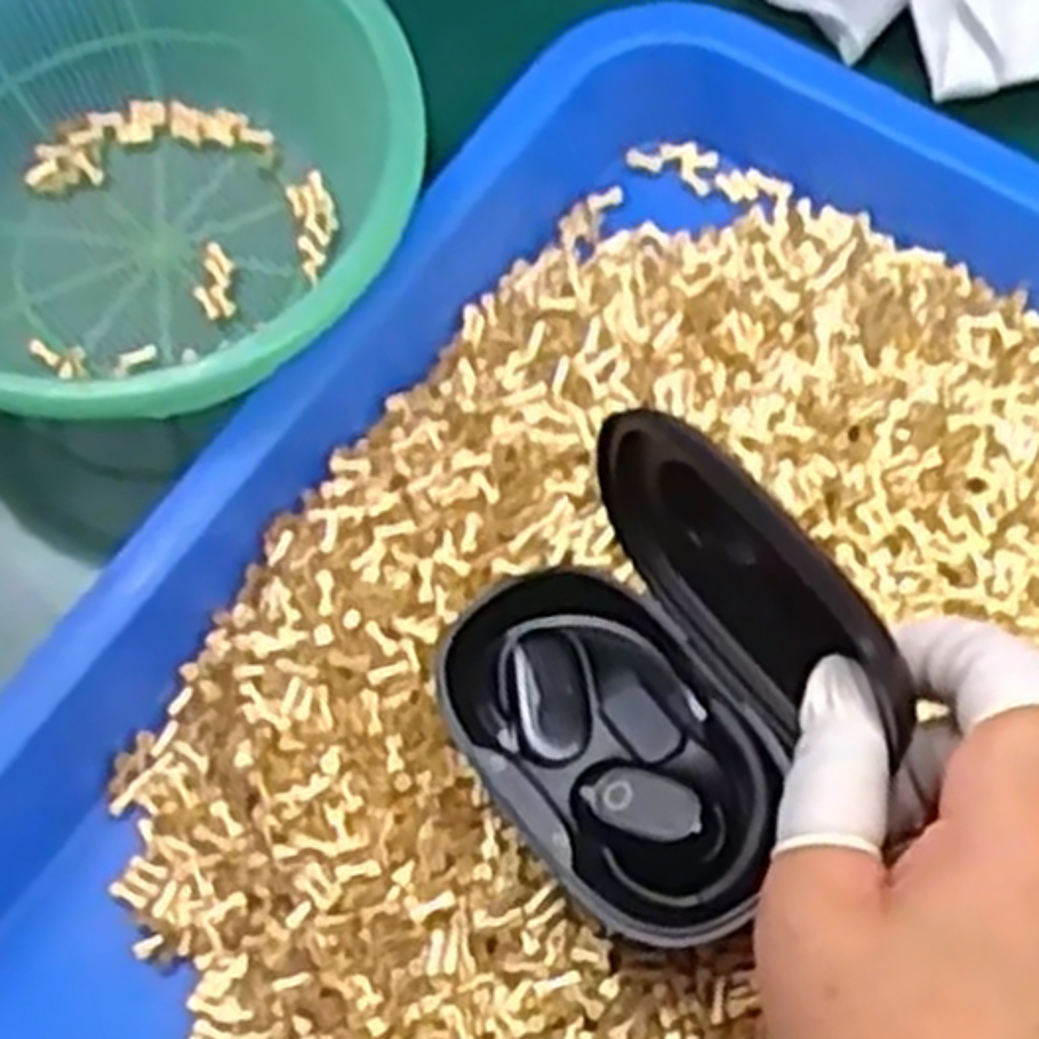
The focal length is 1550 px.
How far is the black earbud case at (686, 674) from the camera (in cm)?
33.1
